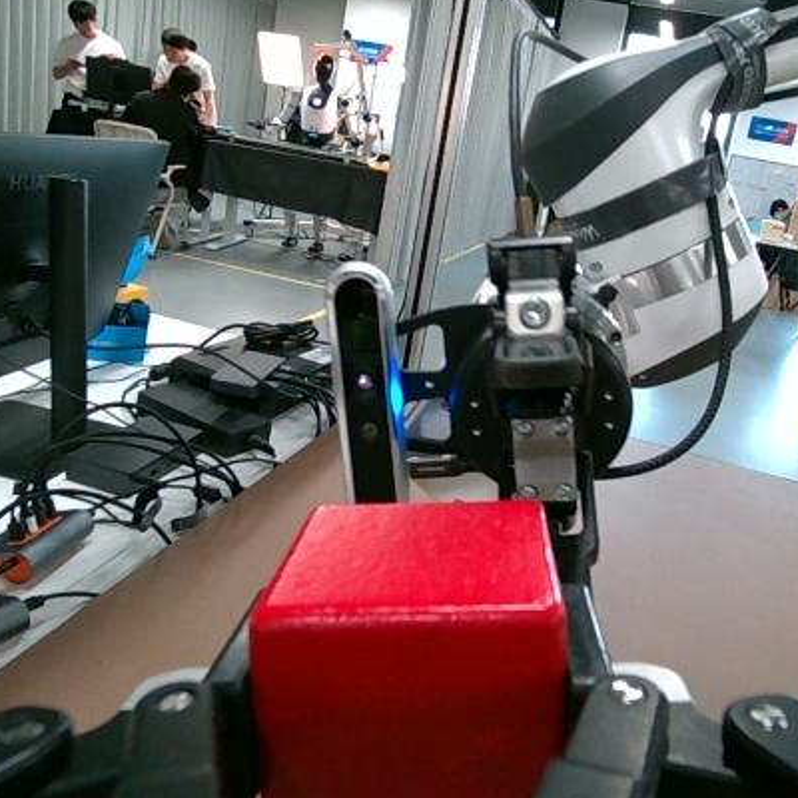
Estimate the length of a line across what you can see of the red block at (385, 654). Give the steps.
Real size: about 4.9 cm
Endpoints: (252, 658), (566, 650)
Size in the image = sqrt((566 - 252)^2 + (658 - 650)^2) = 314 px
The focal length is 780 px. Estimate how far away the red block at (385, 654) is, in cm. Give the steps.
Depth = focal length * real size / size in the image = 780 * 4.9 / 314 = 12.2 cm
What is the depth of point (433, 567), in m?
0.137
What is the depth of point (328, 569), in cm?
13.6
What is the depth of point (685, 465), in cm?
130.2
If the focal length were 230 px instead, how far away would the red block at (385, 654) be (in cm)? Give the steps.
Depth = focal length * real size / size in the image = 230 * 4.9 / 314 = 3.6 cm
